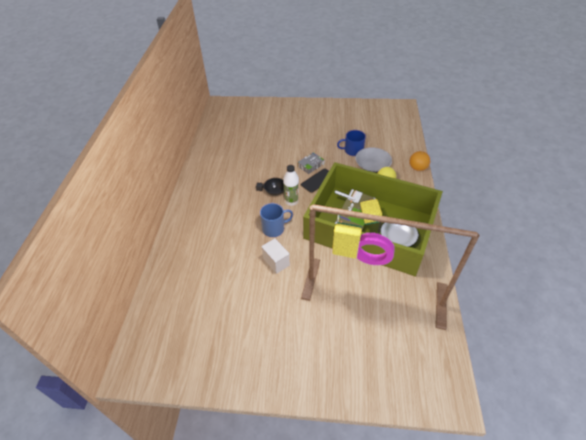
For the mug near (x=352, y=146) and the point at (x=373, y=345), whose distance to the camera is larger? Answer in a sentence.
Of the two, the mug near (x=352, y=146) and the point at (x=373, y=345), the farther is the mug near (x=352, y=146).

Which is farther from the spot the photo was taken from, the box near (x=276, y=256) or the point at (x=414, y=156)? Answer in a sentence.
Measured from the camera, the farther of the box near (x=276, y=256) and the point at (x=414, y=156) is the point at (x=414, y=156).

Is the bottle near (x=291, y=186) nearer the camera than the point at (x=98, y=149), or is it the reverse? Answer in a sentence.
In the depth comparison of the bottle near (x=291, y=186) and the point at (x=98, y=149), the closer one is the point at (x=98, y=149).

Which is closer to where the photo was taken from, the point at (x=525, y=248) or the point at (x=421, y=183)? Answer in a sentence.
Of the two, the point at (x=525, y=248) and the point at (x=421, y=183), the one nearest the camera is the point at (x=421, y=183).

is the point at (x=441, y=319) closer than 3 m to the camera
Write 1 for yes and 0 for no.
1

